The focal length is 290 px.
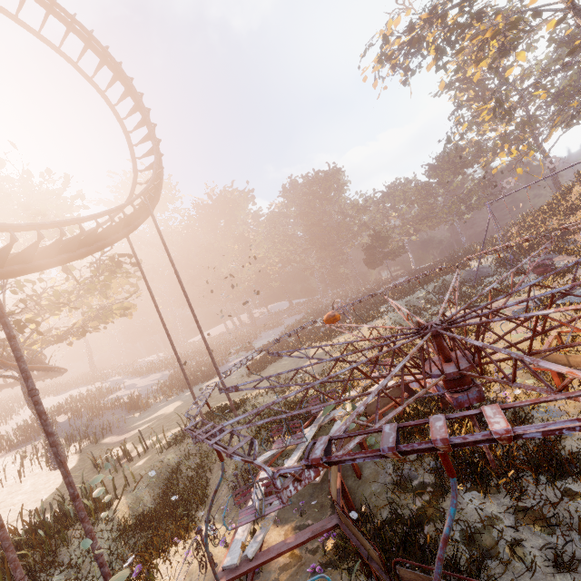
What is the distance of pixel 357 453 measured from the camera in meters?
1.83

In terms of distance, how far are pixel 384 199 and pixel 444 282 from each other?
135ft

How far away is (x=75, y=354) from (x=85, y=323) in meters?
60.4

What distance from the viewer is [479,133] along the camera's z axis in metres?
46.0

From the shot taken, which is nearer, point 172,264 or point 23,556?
point 23,556

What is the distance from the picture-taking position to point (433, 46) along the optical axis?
82.5ft

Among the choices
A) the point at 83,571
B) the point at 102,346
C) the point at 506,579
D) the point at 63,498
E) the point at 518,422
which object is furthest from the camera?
the point at 102,346

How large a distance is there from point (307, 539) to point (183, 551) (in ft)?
15.8

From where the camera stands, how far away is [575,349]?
928 centimetres

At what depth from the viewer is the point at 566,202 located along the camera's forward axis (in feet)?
94.8

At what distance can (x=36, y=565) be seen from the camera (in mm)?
8422

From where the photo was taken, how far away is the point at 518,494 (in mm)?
5391

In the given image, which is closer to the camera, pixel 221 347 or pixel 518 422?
pixel 518 422

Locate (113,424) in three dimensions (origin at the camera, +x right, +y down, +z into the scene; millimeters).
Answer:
(-14274, 10825, 23484)

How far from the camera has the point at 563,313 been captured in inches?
475

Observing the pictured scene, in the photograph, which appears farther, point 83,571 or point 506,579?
point 83,571

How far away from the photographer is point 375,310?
2670 centimetres

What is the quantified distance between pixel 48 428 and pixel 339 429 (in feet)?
24.4

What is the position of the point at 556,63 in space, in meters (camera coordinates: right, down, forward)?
(37.28, -31.92, 40.78)

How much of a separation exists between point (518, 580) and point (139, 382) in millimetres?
40829

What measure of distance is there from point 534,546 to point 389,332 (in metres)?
14.5

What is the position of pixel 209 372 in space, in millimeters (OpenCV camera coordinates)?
(-9116, 9218, 32594)

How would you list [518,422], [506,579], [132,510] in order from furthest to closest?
1. [132,510]
2. [518,422]
3. [506,579]
